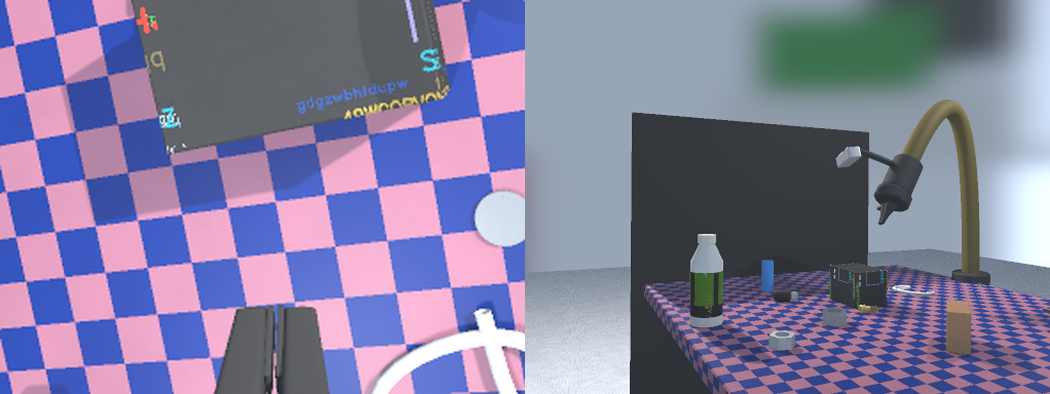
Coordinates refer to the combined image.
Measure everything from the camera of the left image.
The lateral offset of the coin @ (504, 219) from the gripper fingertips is 89 millimeters to the right.
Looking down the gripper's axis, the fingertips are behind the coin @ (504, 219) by 107 millimeters.
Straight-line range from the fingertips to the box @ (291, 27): 107 millimeters.
